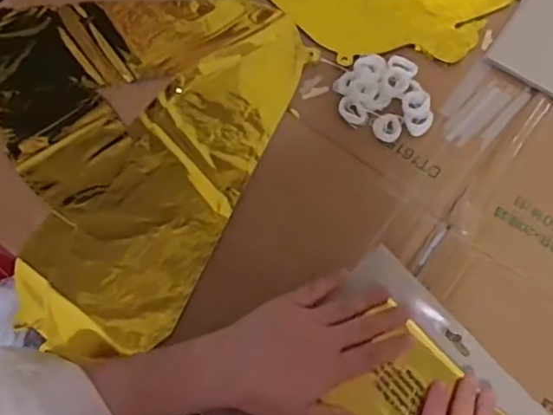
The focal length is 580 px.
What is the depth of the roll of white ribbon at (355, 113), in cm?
53.7
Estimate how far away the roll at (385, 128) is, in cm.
53.0
